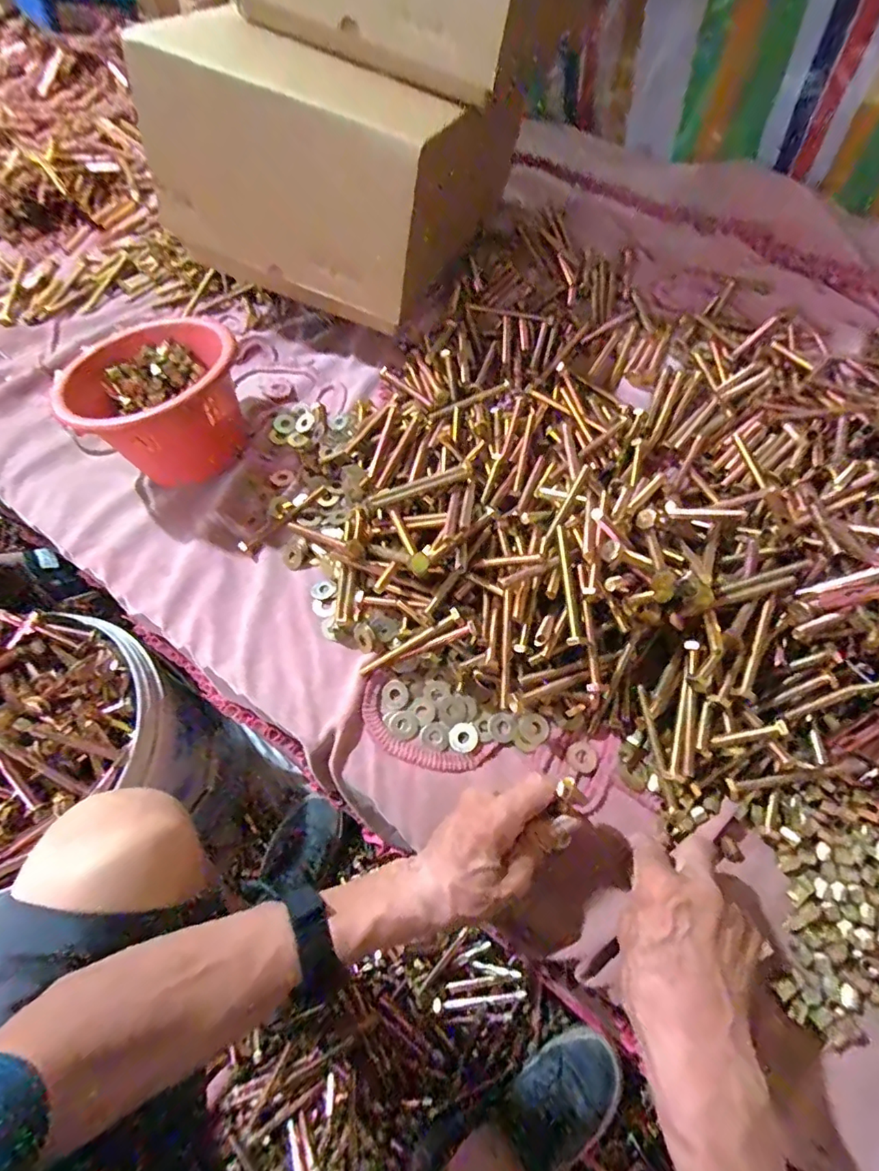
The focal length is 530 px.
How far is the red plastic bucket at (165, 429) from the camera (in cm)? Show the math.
Edges: (52, 402), (239, 402)
Physical size ≈ 19.2 cm
Size in the image = 239 - 52 = 187 px
Depth = focal length × physical size / size in the image = 530 × 19.2 / 187 = 54.4 cm
